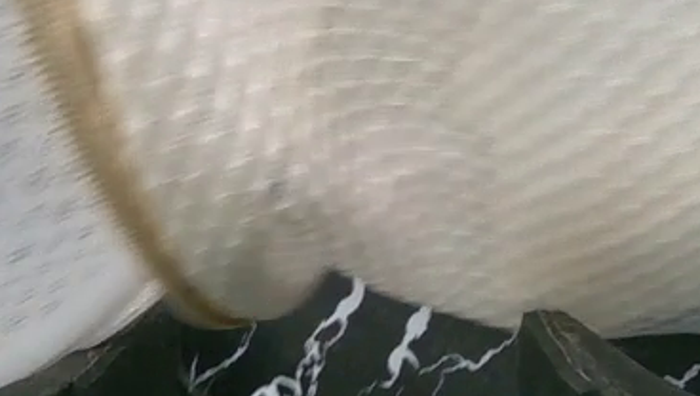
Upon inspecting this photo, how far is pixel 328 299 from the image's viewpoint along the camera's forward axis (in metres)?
0.343

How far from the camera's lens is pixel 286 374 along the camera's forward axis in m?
0.347

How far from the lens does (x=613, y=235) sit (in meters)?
0.134

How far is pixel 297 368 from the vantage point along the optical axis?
34.5cm

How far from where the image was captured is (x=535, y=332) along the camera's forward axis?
13.1cm

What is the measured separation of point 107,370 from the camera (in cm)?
11.0

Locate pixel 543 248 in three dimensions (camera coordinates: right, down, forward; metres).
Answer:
(0.033, 0.009, 0.140)

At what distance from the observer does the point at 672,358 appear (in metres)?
0.256

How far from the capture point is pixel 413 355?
313mm

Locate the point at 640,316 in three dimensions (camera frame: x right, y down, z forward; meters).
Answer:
(0.054, 0.022, 0.150)

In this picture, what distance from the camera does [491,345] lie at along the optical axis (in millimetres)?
294

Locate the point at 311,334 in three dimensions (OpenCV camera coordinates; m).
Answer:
(-0.016, 0.057, 0.344)
